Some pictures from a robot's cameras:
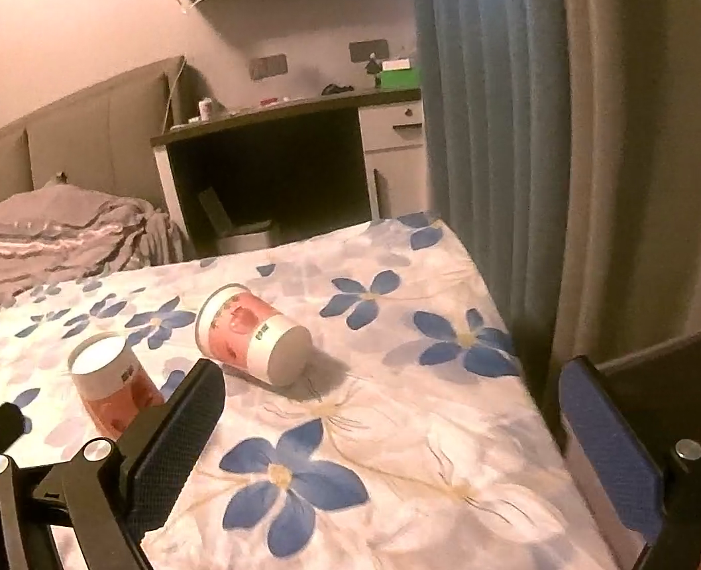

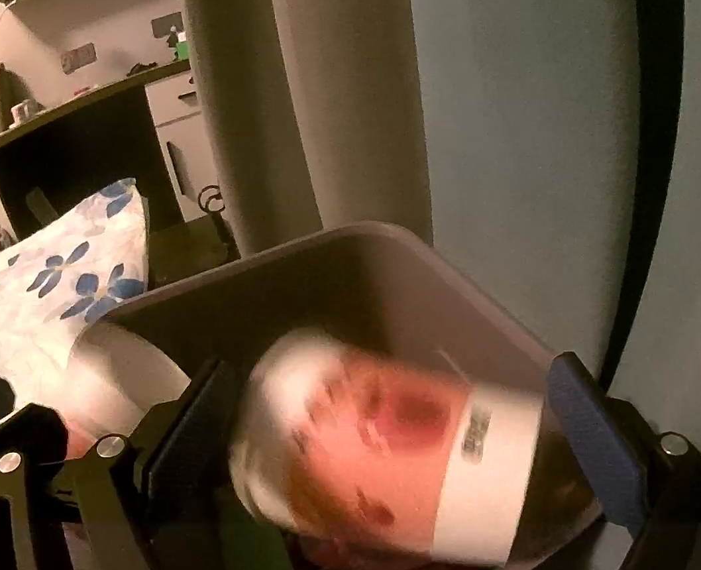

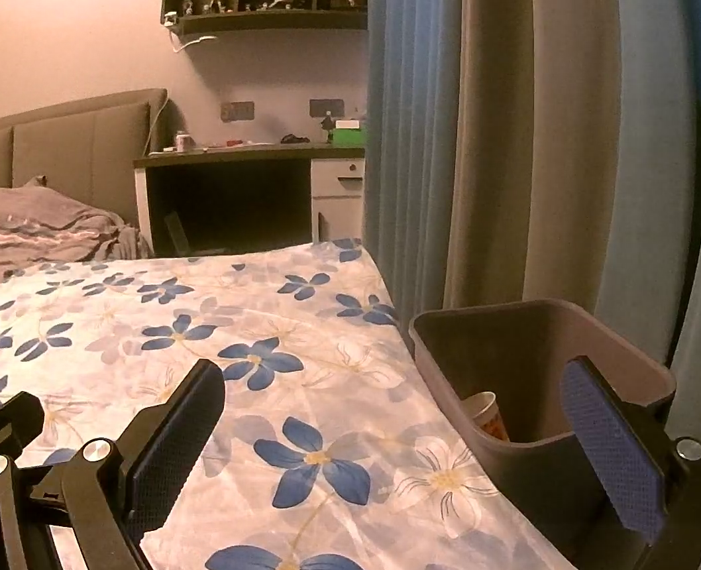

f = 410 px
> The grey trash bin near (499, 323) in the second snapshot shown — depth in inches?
7.2 inches
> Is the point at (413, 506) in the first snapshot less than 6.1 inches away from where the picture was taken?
no
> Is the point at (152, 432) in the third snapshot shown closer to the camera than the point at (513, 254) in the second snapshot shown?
yes
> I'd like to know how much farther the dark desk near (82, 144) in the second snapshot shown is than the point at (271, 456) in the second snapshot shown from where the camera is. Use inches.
46.3 inches
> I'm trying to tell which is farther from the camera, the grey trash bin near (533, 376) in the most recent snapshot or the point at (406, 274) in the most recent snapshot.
the point at (406, 274) in the most recent snapshot
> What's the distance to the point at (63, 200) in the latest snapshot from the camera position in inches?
59.9 inches
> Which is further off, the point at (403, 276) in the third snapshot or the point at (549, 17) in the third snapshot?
the point at (403, 276) in the third snapshot
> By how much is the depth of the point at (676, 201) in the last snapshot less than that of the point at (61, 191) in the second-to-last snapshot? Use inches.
42.9 inches
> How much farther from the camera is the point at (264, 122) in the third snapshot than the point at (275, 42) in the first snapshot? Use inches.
14.5 inches
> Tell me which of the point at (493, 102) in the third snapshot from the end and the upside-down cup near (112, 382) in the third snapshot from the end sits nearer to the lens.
the upside-down cup near (112, 382) in the third snapshot from the end
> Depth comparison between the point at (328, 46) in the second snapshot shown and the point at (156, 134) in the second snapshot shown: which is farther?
the point at (156, 134) in the second snapshot shown
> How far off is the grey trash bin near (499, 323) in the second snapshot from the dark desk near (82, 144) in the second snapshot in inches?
65.2 inches
